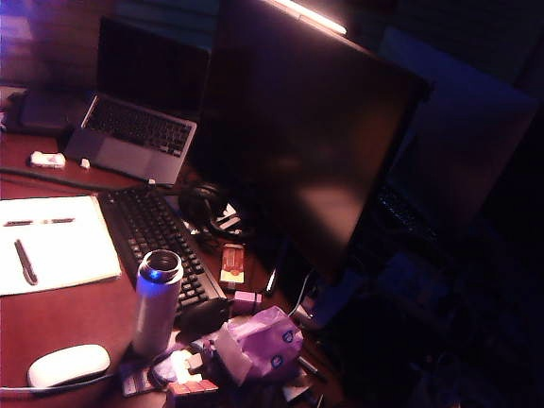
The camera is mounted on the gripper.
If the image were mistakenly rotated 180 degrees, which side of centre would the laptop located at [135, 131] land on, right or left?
right
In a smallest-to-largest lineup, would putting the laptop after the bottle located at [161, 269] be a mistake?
no
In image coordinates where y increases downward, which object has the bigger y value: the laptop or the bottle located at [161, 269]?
the bottle
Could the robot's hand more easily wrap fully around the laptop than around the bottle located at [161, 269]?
no
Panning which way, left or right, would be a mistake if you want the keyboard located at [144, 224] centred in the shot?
right
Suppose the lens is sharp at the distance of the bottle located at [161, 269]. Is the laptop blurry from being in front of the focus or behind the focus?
behind the focus
